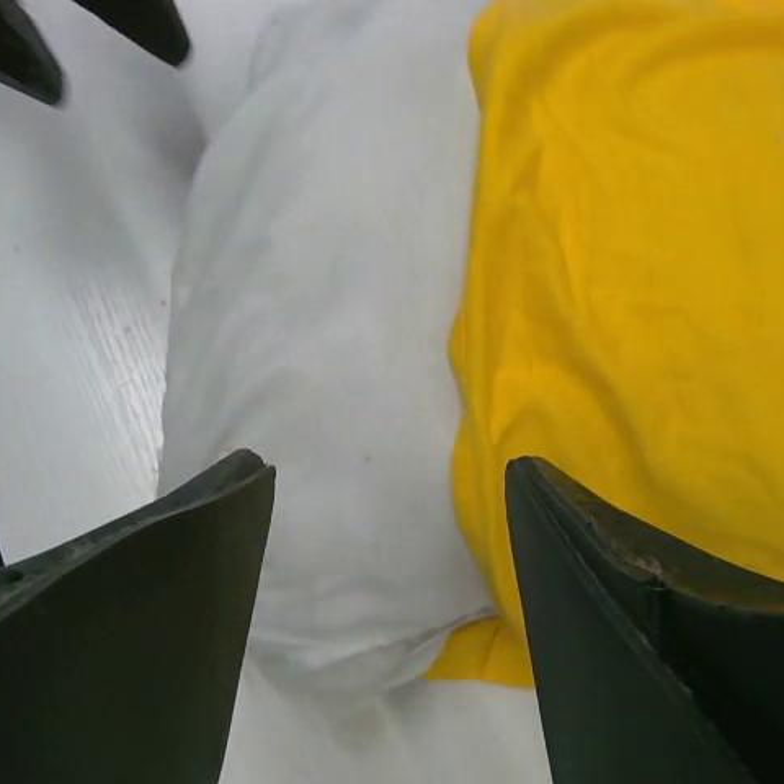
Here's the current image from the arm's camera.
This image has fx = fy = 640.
The lateral correction needed for the yellow cloth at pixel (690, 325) is to the right.
The Euclidean distance from the gripper fingertips to the white pillow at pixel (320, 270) is 10.7cm.
